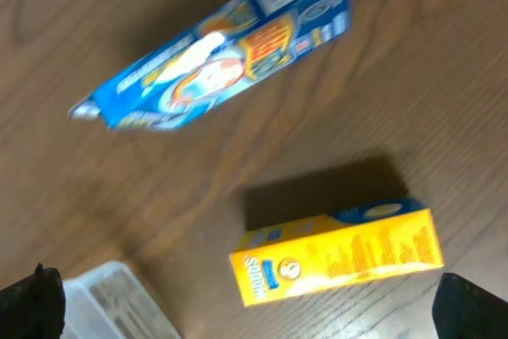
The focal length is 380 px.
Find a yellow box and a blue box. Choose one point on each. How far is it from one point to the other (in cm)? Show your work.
Yellow box: at (368, 242), depth ≈ 25.0 cm
Blue box: at (289, 15), depth ≈ 21.8 cm
Gap across the image ≈ 15.0 cm
Depth gap = 25.0 - 21.8 = 3.2 cm
Total distance = sqrt(gap across the image^2 + depth gap^2) = sqrt(15.0^2 + 3.2^2) = 15.3 cm
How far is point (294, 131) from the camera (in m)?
0.314
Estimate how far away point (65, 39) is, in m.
0.359
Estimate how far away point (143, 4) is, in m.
0.337
